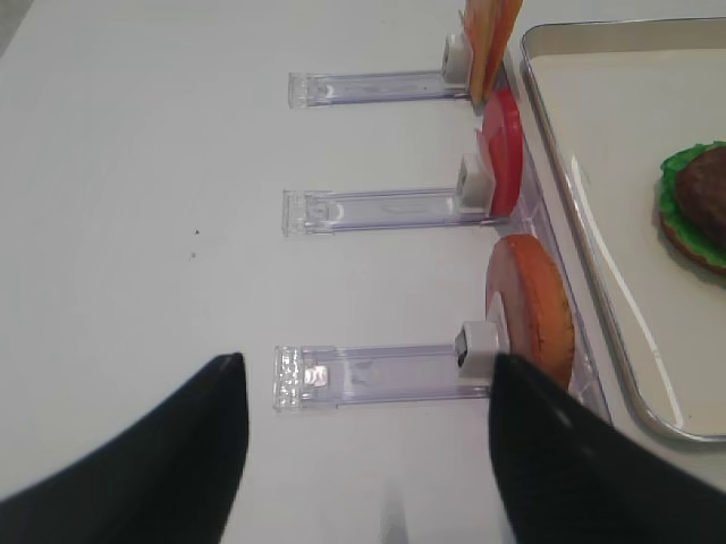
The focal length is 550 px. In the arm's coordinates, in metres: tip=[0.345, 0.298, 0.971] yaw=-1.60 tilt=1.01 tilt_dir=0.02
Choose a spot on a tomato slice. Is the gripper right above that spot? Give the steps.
Tomato slice: pixel (505, 153)
Going straight down, the gripper lands at: (390, 535)
Error right in the image ≈ 0.079 m
Error up in the image ≈ 0.201 m
Image right, in the arm's axes = (cos(yaw), sin(yaw)) = (cos(-1.60), sin(-1.60)) = (-0.029, -1.000)
Image up, in the arm's axes = (-sin(yaw), cos(yaw)) = (1.000, -0.029)
Move = error right × image right + error up × image up = 0.079 × (-0.029, -1.000) + 0.201 × (1.000, -0.029) = (0.199, -0.085) m
Target = tip + move = (0.345, 0.298) + (0.199, -0.085) = (0.544, 0.213) m
Length of the move = √(0.199² + (-0.085)²) = 0.216 m
Lined up (within 0.02 m)? 0.216 ≥ 0.02, so no
